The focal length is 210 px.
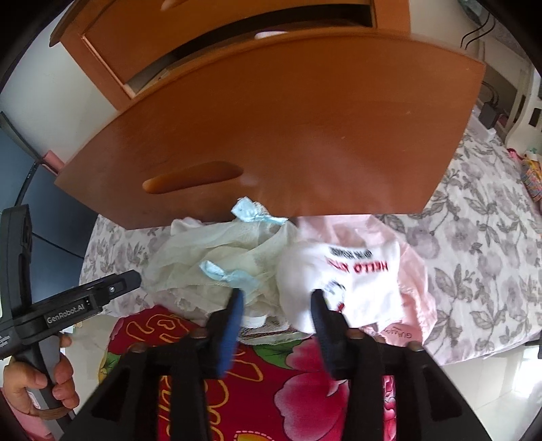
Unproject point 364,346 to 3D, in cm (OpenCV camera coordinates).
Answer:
(3.5, 4.2, 6.8)

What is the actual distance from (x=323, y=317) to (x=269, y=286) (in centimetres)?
6.3

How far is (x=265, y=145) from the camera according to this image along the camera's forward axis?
110 mm

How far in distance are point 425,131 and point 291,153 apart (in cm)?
8.0

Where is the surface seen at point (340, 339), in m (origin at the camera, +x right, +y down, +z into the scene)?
(0.027, 0.041, 0.076)

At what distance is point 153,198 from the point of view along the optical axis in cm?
17.1

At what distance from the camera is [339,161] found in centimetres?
11.5

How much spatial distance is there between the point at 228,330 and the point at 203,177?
10.8cm

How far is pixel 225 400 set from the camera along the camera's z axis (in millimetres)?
101

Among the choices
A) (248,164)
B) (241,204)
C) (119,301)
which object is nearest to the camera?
(248,164)

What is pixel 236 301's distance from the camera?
0.344 feet

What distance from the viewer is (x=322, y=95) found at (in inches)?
2.96

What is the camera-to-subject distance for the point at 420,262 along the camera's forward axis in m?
0.217

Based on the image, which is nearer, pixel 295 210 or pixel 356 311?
pixel 356 311

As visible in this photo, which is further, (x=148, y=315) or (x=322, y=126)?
(x=148, y=315)

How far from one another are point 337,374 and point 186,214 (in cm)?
19.2

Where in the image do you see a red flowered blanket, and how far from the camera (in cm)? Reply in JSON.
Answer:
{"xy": [305, 383], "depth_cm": 11.2}

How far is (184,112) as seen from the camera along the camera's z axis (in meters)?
0.088
